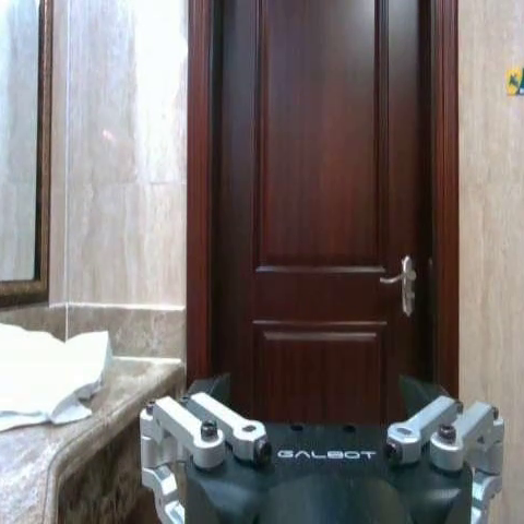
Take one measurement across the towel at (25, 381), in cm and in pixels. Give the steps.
Actual size ≈ 17.6 cm
Endpoints: (16, 326), (32, 424)
Size in the image = √((32 - 16)² + (424 - 326)²) = 99 px
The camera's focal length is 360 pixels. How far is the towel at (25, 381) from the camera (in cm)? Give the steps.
Depth = focal length · actual size / size in the image = 360 · 17.6 / 99 = 64.0 cm
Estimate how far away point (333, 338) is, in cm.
119.1
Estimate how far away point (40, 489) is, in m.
0.468
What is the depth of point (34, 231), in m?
0.991
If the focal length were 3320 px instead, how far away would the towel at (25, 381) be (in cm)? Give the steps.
Depth = focal length · actual size / size in the image = 3320 · 17.6 / 99 = 590.2 cm
